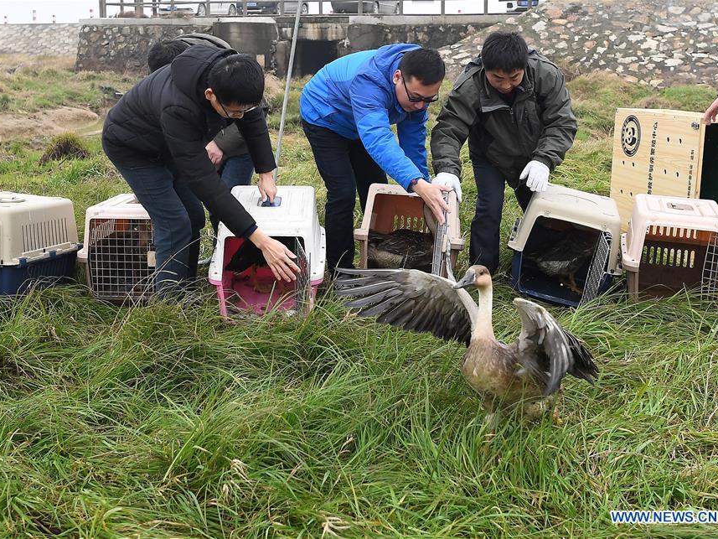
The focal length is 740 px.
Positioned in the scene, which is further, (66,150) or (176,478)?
(66,150)

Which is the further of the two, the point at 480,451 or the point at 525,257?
the point at 525,257

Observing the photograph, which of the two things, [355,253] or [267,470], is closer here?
[267,470]

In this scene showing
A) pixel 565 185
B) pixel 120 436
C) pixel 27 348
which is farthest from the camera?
pixel 565 185

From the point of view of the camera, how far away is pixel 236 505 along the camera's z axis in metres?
2.23

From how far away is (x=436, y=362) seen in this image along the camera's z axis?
10.3ft

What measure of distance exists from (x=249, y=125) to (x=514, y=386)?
6.11 ft

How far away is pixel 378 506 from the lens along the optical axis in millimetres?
2230

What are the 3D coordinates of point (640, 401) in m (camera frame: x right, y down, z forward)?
(1.07, 0.50, 2.82)

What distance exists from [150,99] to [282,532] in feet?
6.83

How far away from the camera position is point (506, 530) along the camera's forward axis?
2.16 m

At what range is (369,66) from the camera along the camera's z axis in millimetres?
3716

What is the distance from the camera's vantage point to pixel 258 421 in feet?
8.25

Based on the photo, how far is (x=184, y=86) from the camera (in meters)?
3.13

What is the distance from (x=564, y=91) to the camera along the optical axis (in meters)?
4.09

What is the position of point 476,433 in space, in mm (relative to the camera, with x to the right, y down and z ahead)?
(406, 568, 2567)

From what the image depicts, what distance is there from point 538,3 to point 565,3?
5.54 feet

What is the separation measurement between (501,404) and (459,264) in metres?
1.97

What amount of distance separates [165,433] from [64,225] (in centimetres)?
193

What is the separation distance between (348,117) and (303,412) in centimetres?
189

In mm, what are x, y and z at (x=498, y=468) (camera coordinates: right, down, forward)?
(453, 642, 2398)

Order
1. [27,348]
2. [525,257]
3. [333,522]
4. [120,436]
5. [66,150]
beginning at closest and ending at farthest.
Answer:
1. [333,522]
2. [120,436]
3. [27,348]
4. [525,257]
5. [66,150]

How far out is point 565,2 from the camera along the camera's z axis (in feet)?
50.8
